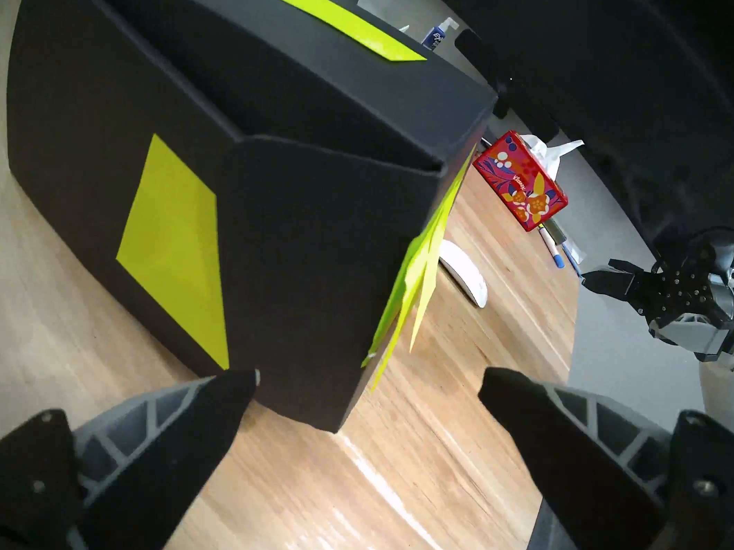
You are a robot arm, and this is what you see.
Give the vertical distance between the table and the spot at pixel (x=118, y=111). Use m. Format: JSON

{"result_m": 0.126}

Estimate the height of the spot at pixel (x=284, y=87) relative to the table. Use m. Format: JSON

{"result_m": 0.173}

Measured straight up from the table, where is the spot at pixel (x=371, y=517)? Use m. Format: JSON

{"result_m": 0.000}

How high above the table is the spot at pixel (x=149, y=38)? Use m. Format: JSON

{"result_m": 0.154}

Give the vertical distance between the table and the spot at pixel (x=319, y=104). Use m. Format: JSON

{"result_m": 0.176}

